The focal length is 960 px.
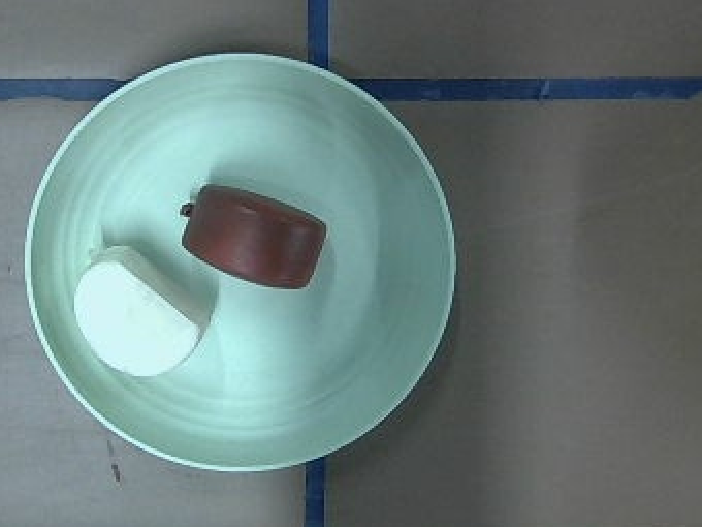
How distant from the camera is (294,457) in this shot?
18.79 inches

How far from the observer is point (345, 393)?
0.48 metres

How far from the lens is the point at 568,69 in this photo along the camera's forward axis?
0.46 m

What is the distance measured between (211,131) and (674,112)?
22.1 centimetres

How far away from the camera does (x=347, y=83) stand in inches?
17.07

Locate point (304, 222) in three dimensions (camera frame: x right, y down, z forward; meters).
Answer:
(-0.021, -0.019, 0.429)

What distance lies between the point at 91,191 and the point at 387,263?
14.7cm

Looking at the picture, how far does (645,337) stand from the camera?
1.632 feet

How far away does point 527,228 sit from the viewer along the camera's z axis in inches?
18.83

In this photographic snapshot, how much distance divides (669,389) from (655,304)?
1.84 inches

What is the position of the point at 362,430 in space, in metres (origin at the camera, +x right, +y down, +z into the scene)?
(0.005, 0.083, 0.474)

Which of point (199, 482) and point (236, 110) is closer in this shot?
point (236, 110)

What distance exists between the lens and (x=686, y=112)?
47.2cm

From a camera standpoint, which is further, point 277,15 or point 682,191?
point 682,191

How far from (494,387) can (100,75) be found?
0.820 feet

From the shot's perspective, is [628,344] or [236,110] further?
[628,344]

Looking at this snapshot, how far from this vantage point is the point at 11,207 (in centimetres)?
45.1

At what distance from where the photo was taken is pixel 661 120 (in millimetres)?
472

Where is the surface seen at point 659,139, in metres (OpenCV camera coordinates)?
(0.148, -0.060, 0.474)

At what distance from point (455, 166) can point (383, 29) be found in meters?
0.07

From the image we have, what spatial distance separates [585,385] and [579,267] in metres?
0.06
